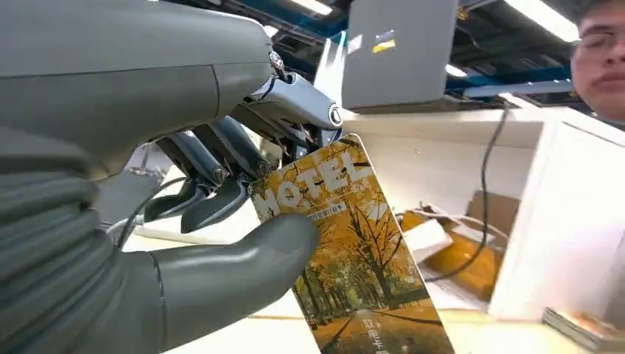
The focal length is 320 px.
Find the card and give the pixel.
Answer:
[354,251]

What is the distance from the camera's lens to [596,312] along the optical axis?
408 mm
